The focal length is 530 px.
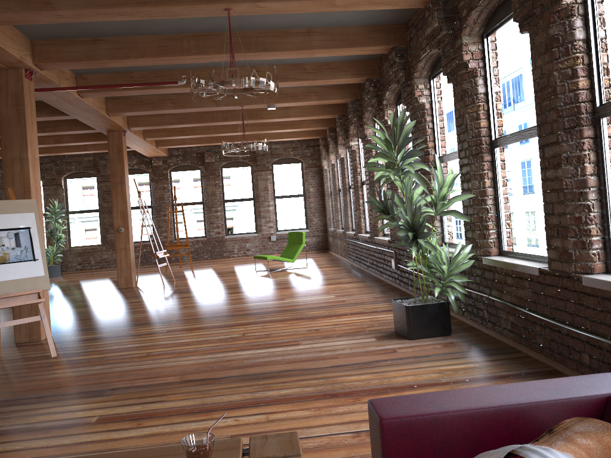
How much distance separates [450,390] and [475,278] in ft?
11.2

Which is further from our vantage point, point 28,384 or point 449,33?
point 449,33

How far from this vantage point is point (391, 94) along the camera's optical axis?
754cm

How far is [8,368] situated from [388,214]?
3.76 meters

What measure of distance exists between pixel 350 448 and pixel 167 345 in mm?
3017

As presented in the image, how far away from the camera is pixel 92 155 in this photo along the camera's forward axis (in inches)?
588

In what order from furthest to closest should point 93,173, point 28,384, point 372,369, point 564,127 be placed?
point 93,173, point 28,384, point 372,369, point 564,127

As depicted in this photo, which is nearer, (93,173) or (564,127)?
(564,127)

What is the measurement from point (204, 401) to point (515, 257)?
109 inches

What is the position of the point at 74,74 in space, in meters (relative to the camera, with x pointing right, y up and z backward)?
(-3.23, 1.82, -7.38)

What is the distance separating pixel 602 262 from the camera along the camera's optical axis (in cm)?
333

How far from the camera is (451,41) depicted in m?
4.91

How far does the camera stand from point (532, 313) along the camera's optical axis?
3.91m

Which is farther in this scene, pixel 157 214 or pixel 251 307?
pixel 157 214

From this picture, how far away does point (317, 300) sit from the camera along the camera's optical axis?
7173 millimetres

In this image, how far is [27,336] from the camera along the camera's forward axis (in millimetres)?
5903

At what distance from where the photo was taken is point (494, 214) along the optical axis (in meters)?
4.78

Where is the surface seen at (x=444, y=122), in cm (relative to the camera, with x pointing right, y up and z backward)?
(158, 93, -599)

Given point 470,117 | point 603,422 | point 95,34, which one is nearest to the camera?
point 603,422

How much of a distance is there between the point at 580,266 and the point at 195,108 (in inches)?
276

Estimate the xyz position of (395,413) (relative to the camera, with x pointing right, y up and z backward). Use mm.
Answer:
(269, -627, -1585)

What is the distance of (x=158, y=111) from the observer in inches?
355

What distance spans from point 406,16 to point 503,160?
242 centimetres
